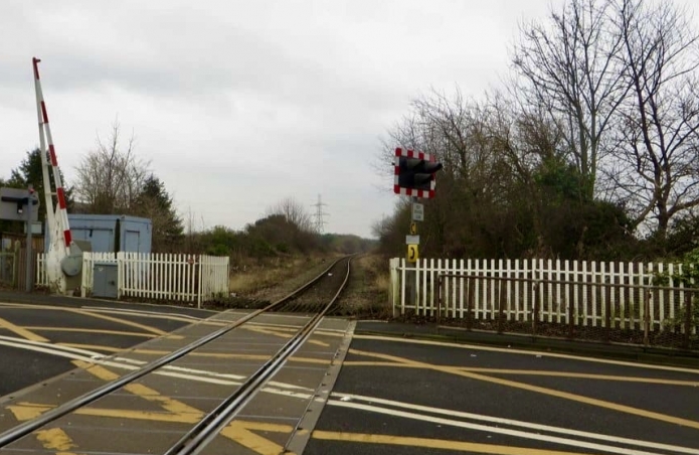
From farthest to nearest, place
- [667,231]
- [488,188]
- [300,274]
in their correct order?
[300,274] → [488,188] → [667,231]

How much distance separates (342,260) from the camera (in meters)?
55.3

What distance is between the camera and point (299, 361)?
7.53 metres

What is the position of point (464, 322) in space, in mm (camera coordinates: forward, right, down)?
(11417, 2250, 1872)

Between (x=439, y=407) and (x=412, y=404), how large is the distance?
0.26 m

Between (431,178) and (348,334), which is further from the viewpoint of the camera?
(431,178)

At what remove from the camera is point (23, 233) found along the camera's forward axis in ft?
86.2

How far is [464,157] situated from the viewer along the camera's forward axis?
22296 millimetres

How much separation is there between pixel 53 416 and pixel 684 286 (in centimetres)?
1024

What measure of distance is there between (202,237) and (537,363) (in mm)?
33659

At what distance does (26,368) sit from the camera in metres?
6.58

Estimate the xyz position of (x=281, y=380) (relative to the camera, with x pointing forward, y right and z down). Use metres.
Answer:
(6.46, -0.78, 1.72)

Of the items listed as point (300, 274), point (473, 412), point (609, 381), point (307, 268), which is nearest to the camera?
point (473, 412)

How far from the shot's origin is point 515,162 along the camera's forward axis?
63.3ft

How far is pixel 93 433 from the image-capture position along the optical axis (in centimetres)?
445

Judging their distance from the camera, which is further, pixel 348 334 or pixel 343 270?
pixel 343 270

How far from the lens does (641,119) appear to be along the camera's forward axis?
15808 millimetres

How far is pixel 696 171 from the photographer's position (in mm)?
15121

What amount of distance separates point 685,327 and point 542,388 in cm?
375

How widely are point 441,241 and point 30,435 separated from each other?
1865cm

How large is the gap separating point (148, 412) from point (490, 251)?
15200 millimetres

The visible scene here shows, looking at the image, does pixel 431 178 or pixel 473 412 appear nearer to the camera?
pixel 473 412

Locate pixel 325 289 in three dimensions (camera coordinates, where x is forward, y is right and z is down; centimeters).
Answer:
(2154, -92, 233)
